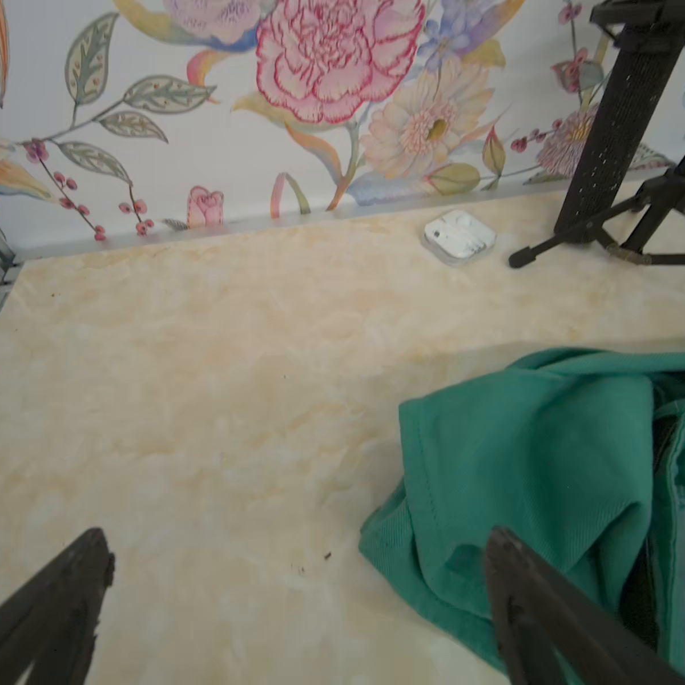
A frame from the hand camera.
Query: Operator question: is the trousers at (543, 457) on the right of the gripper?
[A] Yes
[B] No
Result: A
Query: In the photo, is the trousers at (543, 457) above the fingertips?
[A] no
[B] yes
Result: B
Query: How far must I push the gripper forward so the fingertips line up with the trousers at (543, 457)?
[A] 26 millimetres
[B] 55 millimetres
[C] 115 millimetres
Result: C
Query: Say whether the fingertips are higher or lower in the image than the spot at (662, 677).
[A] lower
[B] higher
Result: B
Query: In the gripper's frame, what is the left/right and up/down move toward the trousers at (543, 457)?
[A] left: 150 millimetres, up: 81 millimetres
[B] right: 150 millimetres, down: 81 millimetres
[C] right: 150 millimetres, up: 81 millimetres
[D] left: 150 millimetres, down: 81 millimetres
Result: B
